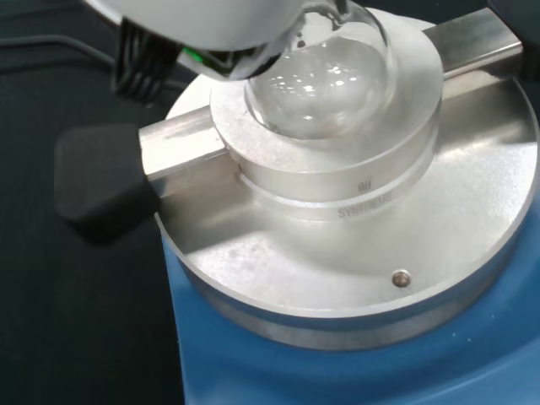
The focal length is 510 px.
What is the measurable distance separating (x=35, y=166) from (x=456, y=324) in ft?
0.973

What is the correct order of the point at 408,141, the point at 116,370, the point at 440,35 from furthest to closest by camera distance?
the point at 116,370 → the point at 440,35 → the point at 408,141

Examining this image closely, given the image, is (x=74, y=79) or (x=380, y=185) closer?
(x=380, y=185)

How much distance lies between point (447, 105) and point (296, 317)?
9.5 cm

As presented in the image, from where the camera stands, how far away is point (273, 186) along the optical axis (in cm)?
17.2

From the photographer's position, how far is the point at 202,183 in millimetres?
190

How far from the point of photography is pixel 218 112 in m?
0.180

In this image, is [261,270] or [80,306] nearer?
[261,270]

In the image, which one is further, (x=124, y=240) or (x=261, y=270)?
(x=124, y=240)

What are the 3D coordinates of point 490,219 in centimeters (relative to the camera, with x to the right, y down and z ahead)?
(7.0, 0.5, 16.6)

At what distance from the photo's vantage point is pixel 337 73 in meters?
0.155

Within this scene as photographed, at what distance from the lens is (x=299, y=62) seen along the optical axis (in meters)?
0.155

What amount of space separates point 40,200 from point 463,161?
273 millimetres

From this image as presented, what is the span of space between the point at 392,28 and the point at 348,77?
3.8cm

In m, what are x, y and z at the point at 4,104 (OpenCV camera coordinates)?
(-0.207, -0.077, 0.403)

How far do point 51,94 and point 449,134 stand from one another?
0.323 metres

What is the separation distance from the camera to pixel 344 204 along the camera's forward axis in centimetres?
17.0

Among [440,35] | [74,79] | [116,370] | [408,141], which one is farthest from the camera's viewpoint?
[74,79]

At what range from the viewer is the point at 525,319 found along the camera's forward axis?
0.594 feet

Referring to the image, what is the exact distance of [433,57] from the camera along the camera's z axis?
17.0cm

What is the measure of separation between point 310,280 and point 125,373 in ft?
0.480

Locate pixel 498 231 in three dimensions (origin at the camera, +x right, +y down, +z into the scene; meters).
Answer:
(0.071, 0.009, 0.164)

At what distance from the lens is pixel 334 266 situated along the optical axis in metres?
0.170
